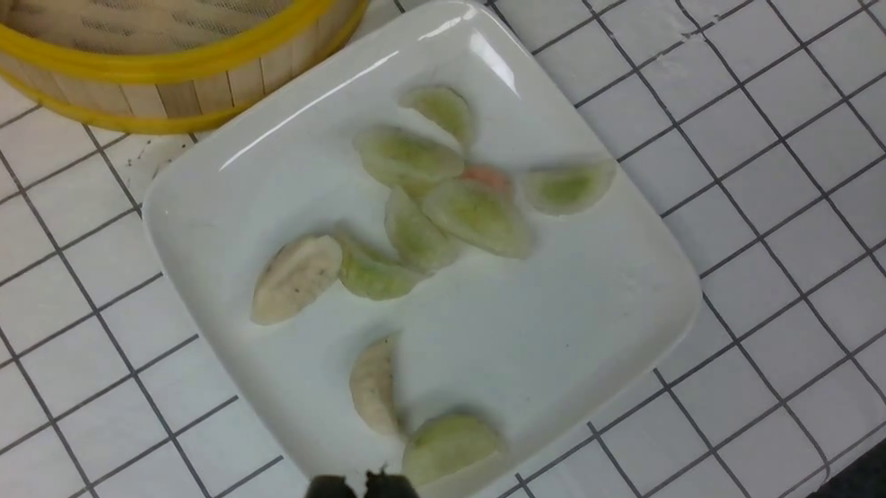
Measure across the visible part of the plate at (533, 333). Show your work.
Actual size ≈ 23.3 cm
Edge pixels: (295, 80), (545, 445)
Apparent size = √((545 - 295)² + (445 - 80)²) = 442 px
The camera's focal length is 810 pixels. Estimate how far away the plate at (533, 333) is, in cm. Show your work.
Distance = focal length × actual size / apparent size = 810 × 23.3 / 442 = 42.7 cm
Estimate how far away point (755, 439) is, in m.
0.433
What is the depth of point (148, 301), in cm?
43.5
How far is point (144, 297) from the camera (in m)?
0.435
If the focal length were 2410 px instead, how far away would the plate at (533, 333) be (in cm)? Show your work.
Distance = focal length × actual size / apparent size = 2410 × 23.3 / 442 = 127.0 cm
